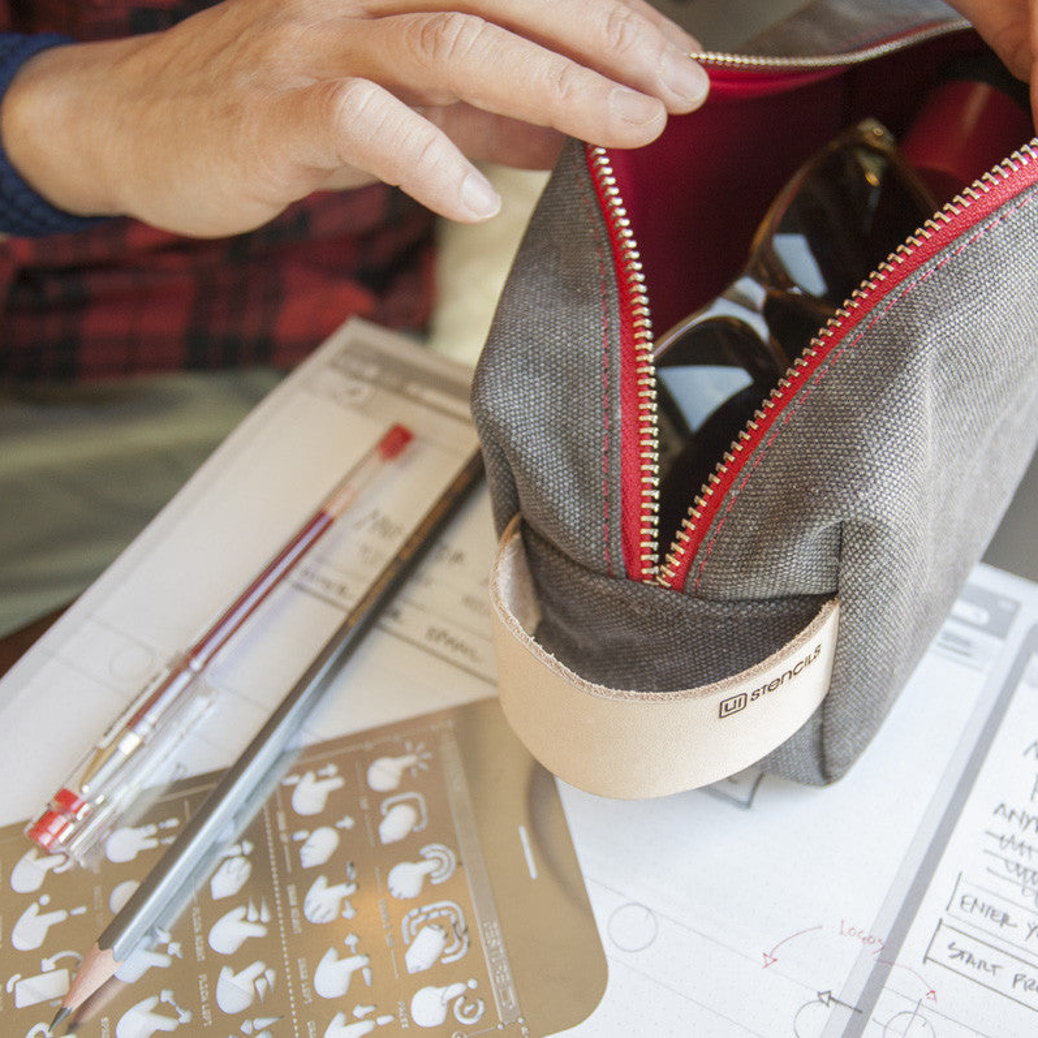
Measured from the camera, the pencil at (x=254, y=767) is 33.9 cm away.
